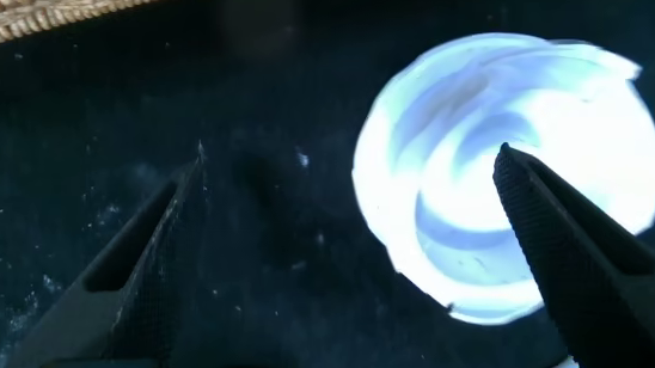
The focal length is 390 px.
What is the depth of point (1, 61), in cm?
13.1
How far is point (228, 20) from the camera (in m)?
0.13
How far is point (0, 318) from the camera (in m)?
0.17
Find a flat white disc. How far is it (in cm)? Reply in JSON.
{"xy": [454, 179], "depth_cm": 13.5}
